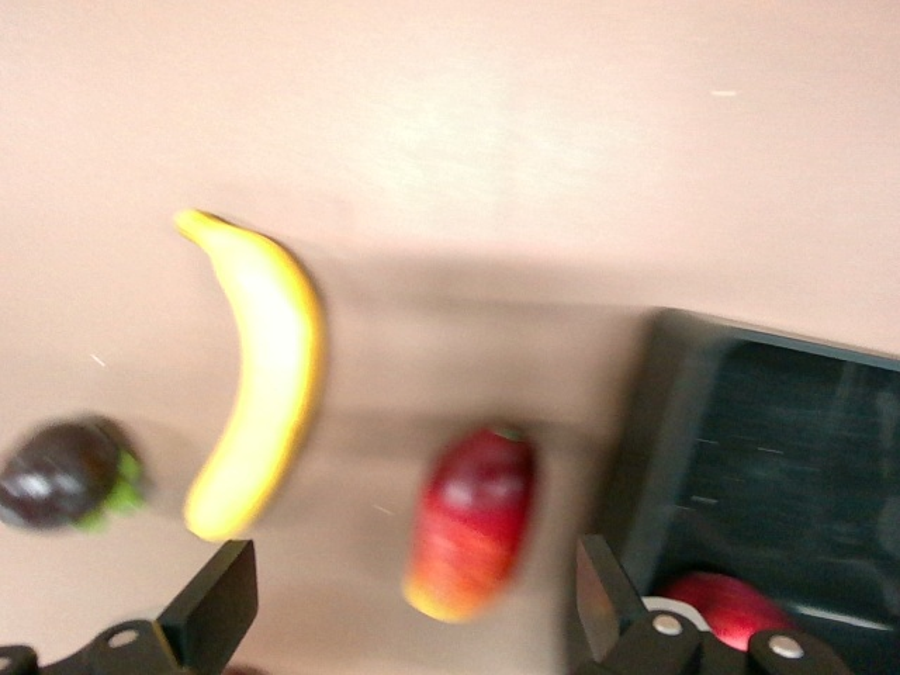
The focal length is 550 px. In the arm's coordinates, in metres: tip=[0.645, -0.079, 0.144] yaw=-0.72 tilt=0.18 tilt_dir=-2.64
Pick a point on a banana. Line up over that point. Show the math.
Banana: at (270, 291)
Going straight down, the gripper lands at: (453, 383)
Gap right in the image ~ -0.091 m
Gap up in the image ~ 0.058 m
Image right, in the arm's axes = (cos(yaw), sin(yaw)) = (cos(-0.72), sin(-0.72)) = (0.752, -0.659)
Image up, in the arm's axes = (-sin(yaw), cos(yaw)) = (0.659, 0.752)
Move = gap right * image right + gap up * image up = -0.091 * (0.752, -0.659) + 0.058 * (0.659, 0.752) = (-0.030, 0.104) m
Goal = tip + move = (0.645, -0.079) + (-0.030, 0.104) = (0.615, 0.025) m
Distance to move = sqrt((-0.030)**2 + 0.104**2) = 0.108 m
Lined up before moving (within 0.02 m)? 0.108 >= 0.02, so no
